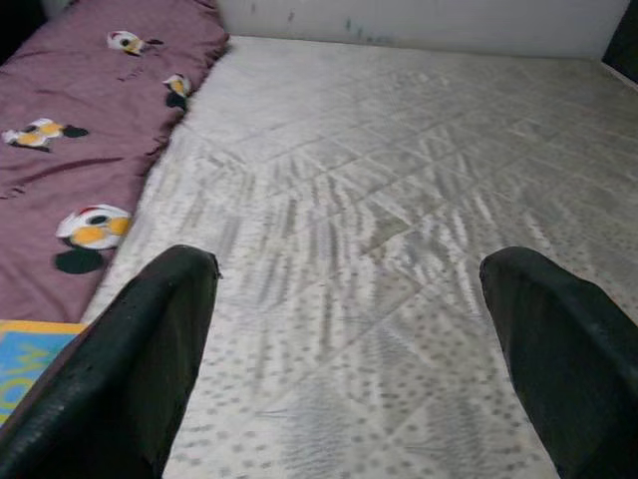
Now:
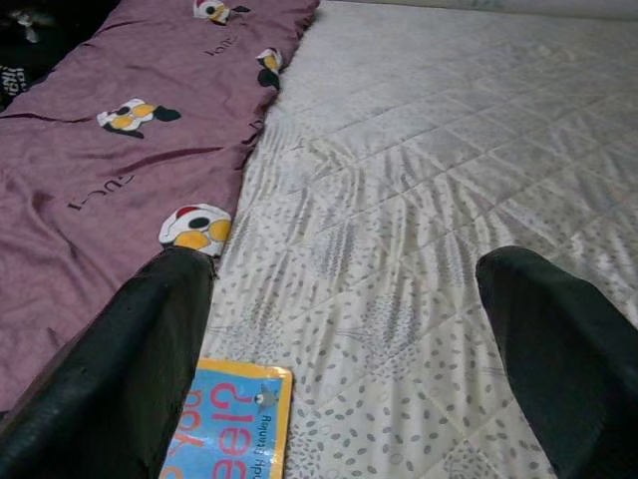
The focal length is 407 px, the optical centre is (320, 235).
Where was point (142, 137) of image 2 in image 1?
[47, 151]
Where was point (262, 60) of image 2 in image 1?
[169, 84]
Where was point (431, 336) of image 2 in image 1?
[296, 298]
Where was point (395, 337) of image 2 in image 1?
[265, 300]
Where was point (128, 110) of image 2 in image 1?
[34, 128]
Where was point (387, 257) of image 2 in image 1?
[267, 240]
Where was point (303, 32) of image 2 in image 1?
[213, 62]
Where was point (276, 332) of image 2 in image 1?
hidden
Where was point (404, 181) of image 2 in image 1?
[289, 181]
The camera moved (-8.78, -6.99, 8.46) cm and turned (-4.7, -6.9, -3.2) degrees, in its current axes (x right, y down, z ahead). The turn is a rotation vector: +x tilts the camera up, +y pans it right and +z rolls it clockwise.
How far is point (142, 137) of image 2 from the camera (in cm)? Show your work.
In image 1: (47, 151)
Lens distortion: small
Without the rotation = (47, 151) rotated by (4.7, 6.9, 3.2) degrees = (114, 109)
Shift in x = 114 - 142 = -28 px
Pixels from centre = 114 - 320 = -206 px
Depth = (focal length · move right - pixels from centre · move ahead) / shift = (407 · (-8.78) - (-206) · 8.46) / (-28) = (-3573.46 - (-1742.76)) / (-28) = -1830.7 / (-28) = 65.4 cm
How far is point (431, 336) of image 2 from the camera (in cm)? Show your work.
In image 1: (296, 298)
Lens distortion: small
Without the rotation = (296, 298) rotated by (4.7, 6.9, 3.2) degrees = (343, 264)
Shift in x = 343 - 431 = -88 px
Pixels from centre = 343 - 320 = 23 px
Depth = (focal length · move right - pixels from centre · move ahead) / shift = (407 · (-8.78) - 23 · 8.46) / (-88) = (-3573.46 - 194.58) / (-88) = -3768.04 / (-88) = 42.8 cm
